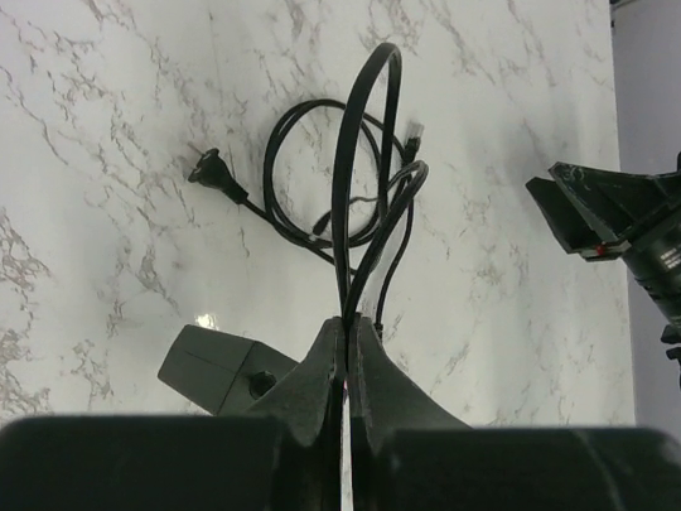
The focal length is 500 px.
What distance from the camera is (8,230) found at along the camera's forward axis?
306 mm

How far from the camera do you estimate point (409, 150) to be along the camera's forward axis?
1.478 ft

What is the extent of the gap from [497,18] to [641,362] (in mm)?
501

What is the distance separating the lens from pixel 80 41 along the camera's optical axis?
1.066 feet

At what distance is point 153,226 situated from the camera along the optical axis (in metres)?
0.349

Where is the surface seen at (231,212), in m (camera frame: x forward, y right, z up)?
(0.376, -0.082, 0.032)

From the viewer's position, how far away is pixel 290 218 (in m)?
0.401

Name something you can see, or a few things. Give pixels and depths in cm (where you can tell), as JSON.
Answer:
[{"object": "barrel plug", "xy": [209, 170], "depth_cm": 35.1}, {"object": "thin black cable", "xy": [348, 177]}]

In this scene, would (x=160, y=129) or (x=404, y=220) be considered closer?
(x=160, y=129)

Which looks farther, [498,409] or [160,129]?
[498,409]

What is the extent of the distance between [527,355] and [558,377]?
65 millimetres

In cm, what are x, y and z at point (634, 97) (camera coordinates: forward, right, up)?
(67.3, 40.7, 21.8)

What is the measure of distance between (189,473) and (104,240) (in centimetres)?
33.7

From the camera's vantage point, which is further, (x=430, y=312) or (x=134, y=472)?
(x=430, y=312)

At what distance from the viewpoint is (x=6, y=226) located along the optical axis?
0.306 meters

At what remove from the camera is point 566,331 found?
23.00 inches

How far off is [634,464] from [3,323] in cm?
35.6

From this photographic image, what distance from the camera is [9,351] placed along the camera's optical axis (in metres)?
0.306
